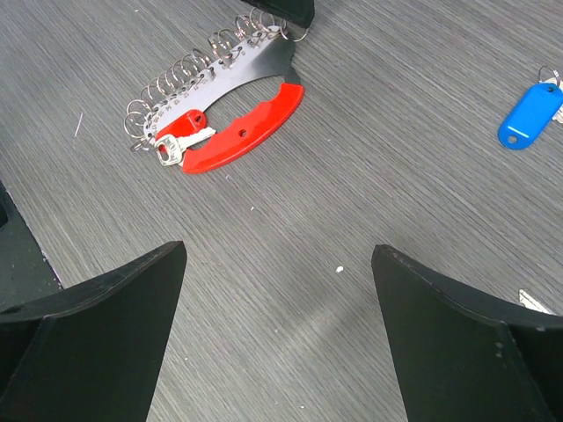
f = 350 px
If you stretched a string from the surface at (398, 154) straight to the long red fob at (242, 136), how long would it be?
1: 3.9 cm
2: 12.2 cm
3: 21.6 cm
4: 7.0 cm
2

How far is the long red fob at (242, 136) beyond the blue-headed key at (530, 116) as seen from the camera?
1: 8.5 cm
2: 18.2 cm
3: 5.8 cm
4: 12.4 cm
3

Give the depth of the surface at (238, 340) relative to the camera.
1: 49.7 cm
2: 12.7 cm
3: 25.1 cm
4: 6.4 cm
3

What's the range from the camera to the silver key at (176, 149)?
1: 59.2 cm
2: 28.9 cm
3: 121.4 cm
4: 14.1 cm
2

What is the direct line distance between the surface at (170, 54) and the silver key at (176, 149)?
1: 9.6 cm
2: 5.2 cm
1

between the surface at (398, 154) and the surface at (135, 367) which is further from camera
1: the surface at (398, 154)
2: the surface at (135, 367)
1

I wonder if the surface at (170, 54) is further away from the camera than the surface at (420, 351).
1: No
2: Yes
2

